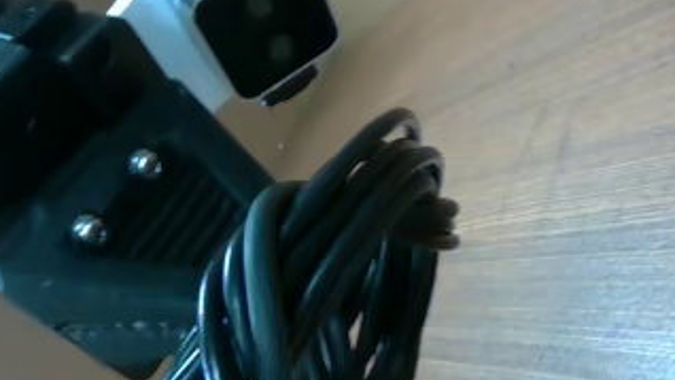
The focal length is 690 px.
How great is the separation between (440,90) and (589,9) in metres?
0.183

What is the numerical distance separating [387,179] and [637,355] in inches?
8.38

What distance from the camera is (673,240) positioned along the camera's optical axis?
0.292 m

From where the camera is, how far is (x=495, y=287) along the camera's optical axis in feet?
1.282

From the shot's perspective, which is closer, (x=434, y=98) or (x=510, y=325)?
(x=510, y=325)

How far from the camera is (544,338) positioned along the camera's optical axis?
0.335 m

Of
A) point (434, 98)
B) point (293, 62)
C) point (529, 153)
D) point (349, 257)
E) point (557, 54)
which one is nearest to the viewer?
point (349, 257)

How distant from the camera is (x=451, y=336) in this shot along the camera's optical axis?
407 mm

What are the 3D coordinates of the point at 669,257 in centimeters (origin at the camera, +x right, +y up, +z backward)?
(14.8, -3.1, -29.0)

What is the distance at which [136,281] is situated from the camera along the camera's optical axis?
6.55 inches

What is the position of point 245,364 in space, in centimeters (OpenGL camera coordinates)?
(-1.2, -2.4, -9.8)

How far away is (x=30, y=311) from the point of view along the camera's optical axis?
18.1cm

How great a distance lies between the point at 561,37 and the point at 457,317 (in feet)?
0.729

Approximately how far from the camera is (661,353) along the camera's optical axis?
0.268 metres

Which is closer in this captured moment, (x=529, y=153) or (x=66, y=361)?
(x=529, y=153)

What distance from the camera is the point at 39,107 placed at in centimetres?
17.6

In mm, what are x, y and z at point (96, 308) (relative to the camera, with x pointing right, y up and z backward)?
(-56, -28, -173)

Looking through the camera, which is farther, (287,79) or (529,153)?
(529,153)

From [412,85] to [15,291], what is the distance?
0.557 m

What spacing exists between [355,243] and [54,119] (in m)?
0.102

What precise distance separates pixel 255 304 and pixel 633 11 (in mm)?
398

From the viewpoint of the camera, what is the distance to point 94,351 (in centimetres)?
19.1

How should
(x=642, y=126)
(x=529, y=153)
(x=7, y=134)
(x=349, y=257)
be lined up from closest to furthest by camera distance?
1. (x=349, y=257)
2. (x=7, y=134)
3. (x=642, y=126)
4. (x=529, y=153)
